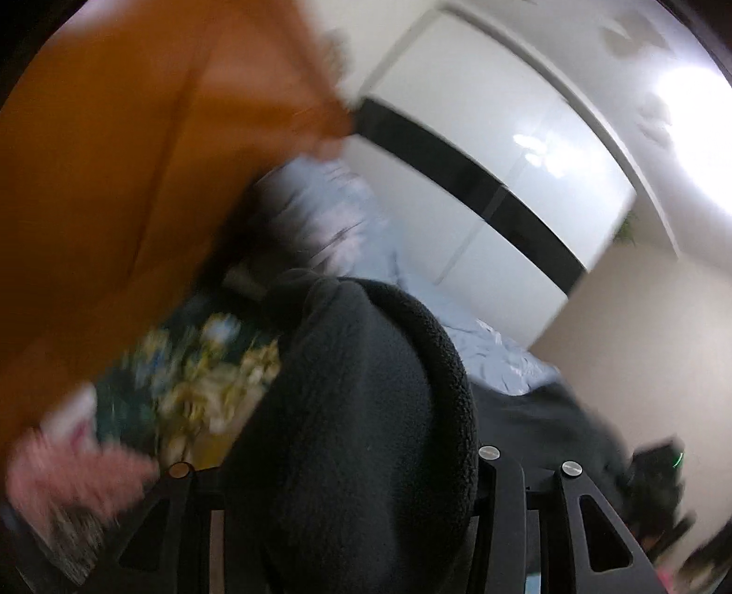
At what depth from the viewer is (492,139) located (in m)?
1.531

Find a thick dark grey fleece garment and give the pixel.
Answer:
(366,413)

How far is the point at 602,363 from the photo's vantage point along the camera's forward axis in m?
2.216

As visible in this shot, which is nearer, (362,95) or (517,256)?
(362,95)

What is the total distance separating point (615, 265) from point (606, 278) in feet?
0.686

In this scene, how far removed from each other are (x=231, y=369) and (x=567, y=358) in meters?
3.510

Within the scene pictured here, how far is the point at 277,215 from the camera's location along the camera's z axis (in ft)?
1.600

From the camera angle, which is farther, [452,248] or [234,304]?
[452,248]

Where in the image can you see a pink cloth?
(72, 465)

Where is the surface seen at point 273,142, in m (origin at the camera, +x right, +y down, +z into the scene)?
(-0.185, -0.315, 0.500)

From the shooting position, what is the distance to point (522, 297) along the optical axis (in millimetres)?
1936

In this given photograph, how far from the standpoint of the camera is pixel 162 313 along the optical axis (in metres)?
0.430

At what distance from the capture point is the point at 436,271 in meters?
1.872

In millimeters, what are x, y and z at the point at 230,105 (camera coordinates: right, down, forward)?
(-184, -267, 297)

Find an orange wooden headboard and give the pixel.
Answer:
(109, 203)

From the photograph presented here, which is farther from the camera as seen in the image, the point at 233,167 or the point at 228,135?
the point at 233,167

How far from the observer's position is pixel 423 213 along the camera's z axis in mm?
1738

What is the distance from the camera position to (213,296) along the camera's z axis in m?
0.577

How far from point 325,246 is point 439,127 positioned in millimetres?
1490

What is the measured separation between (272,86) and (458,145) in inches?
60.01
